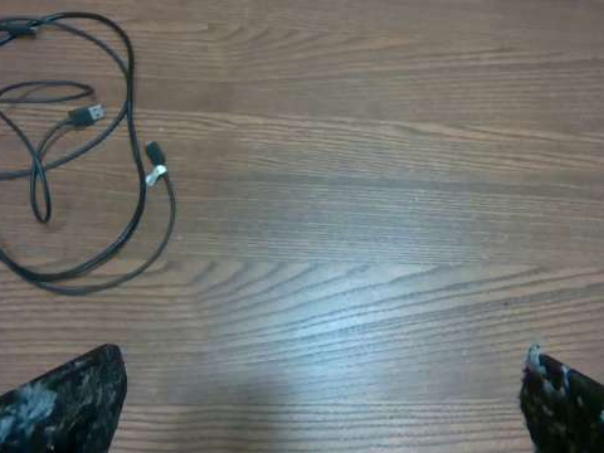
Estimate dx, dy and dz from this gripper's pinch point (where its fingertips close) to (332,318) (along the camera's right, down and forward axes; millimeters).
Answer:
(23, 49, 271)

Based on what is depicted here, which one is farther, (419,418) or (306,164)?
(306,164)

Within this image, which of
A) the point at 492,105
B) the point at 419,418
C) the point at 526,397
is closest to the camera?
the point at 526,397

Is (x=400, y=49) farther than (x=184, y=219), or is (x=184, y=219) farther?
(x=400, y=49)

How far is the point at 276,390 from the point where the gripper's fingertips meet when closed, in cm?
27.0

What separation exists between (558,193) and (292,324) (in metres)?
0.317

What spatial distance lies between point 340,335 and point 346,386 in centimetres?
4.3

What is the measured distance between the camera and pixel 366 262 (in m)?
0.386

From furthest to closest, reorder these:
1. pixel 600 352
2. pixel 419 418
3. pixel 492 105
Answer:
pixel 492 105
pixel 600 352
pixel 419 418

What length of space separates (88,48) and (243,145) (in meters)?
0.206

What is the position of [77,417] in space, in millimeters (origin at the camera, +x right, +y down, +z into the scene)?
(-43, 37, 81)

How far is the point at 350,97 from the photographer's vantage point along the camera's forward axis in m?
0.452

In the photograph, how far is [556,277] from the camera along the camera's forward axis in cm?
39.0

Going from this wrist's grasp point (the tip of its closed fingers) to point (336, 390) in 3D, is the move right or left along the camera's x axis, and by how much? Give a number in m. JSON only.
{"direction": "right", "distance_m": 0.024}

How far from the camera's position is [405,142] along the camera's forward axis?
43.6cm

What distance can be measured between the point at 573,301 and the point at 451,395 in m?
0.159

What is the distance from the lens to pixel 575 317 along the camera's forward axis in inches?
14.85

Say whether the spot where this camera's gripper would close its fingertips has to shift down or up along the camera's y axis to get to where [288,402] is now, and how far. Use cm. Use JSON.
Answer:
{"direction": "down", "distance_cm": 11.2}

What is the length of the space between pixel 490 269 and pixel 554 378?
13.29 inches

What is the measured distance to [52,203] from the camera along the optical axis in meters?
0.391

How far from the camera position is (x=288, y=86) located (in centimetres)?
45.3

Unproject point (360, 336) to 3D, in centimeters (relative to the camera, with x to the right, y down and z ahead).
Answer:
(5.2, 9.8, 36.2)

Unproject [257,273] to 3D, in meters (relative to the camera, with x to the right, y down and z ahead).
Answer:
(-0.040, 0.043, 0.377)

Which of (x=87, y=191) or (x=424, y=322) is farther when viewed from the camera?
(x=87, y=191)

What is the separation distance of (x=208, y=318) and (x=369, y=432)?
6.54 inches

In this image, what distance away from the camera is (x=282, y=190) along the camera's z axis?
407mm

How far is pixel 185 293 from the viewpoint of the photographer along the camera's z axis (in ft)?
1.207
